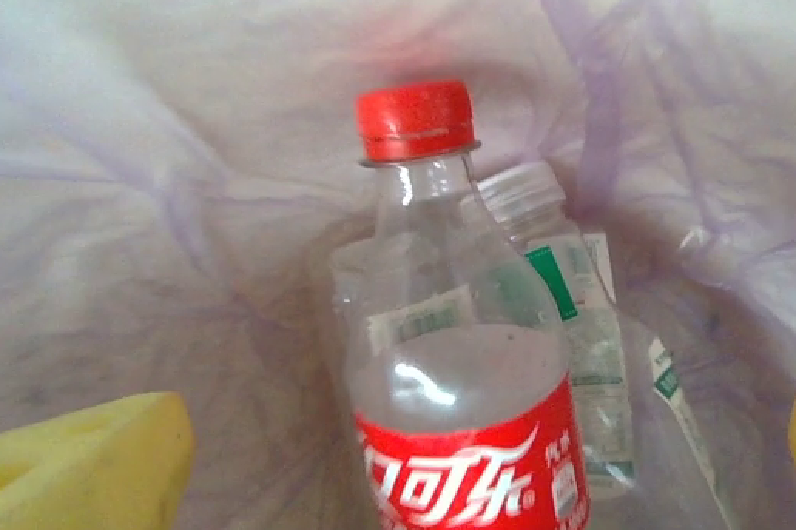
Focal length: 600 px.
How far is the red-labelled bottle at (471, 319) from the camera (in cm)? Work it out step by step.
Real size ~ 5.9 cm
Endpoints: (350, 336), (556, 308)
Apparent size = sqrt((556 - 350)**2 + (336 - 308)**2) = 208 px
Distance = focal length * real size / apparent size = 600 * 5.9 / 208 = 17.0 cm
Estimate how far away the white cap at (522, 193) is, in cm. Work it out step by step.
Real size ~ 1.9 cm
Endpoints: (513, 169), (530, 213)
Apparent size = sqrt((530 - 513)**2 + (213 - 169)**2) = 47 px
Distance = focal length * real size / apparent size = 600 * 1.9 / 47 = 24.3 cm
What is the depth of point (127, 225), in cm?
14.9
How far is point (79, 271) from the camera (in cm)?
14.4
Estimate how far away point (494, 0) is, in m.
0.14
